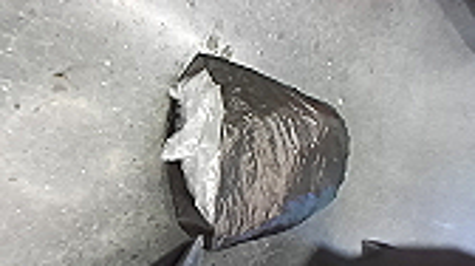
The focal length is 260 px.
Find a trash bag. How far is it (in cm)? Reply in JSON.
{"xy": [284, 157], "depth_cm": 40.4}
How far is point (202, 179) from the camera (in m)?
0.365
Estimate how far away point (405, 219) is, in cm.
95.2
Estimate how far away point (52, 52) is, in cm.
42.8
